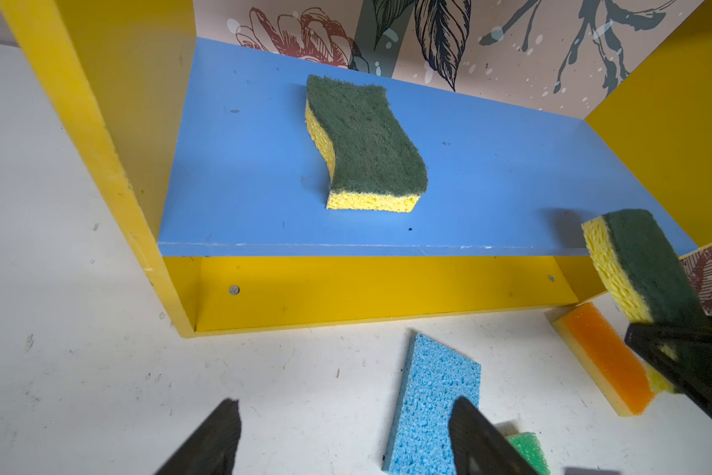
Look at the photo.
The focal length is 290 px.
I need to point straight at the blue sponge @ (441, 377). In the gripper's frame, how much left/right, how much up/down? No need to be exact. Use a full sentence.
It's 10 centimetres right and 15 centimetres down in the gripper's frame.

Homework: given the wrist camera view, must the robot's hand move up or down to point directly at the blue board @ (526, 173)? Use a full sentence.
In the wrist camera image, pointing straight at the blue board @ (526, 173) requires the gripper to move up.

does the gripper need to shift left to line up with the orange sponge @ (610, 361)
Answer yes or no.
No

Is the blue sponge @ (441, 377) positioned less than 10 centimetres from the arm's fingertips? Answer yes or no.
No

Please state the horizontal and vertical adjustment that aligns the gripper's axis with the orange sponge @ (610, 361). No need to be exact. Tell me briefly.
It's 33 centimetres right and 19 centimetres down.

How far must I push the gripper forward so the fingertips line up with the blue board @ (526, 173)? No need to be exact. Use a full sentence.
Along the gripper's pointing direction, the blue board @ (526, 173) lies ahead of the fingertips by 21 centimetres.

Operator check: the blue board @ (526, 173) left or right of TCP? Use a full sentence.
To grasp the blue board @ (526, 173), the jaws have to slide right.

